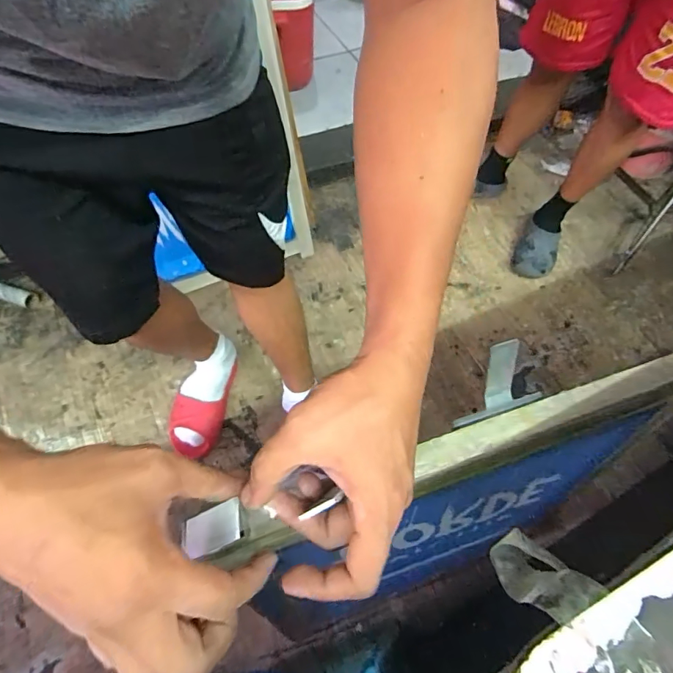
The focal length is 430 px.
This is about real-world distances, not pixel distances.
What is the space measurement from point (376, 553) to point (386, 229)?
0.185 m

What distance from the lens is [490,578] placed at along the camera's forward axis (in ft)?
2.625

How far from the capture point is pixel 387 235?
10.55 inches

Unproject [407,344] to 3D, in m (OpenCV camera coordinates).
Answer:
(0.040, 0.004, 0.245)

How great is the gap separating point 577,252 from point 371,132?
1369 millimetres

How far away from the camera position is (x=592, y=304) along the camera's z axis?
4.017 ft

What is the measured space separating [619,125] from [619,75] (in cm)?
10.0

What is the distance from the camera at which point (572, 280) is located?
1.278 meters

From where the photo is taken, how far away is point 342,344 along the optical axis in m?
1.117

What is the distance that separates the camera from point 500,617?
2.509 feet

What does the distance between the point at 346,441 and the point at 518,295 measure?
1.177 metres

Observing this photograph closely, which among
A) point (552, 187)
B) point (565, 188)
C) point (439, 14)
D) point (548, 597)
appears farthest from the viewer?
point (552, 187)

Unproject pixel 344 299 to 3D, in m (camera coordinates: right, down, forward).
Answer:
(0.022, -0.103, 1.205)

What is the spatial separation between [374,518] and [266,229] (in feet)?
1.507

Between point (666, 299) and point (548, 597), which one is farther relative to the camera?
point (666, 299)

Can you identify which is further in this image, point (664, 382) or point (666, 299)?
point (666, 299)

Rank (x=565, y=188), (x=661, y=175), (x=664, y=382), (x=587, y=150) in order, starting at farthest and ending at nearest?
(x=661, y=175) > (x=565, y=188) > (x=587, y=150) > (x=664, y=382)

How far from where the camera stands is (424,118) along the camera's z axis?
0.832ft

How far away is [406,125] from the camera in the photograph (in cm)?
26.0

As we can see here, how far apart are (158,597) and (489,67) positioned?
335 millimetres

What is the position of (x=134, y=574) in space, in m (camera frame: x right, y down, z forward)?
(-0.091, 0.107, 0.198)

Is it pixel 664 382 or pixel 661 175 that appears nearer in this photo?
pixel 664 382

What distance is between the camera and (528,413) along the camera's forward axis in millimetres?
358
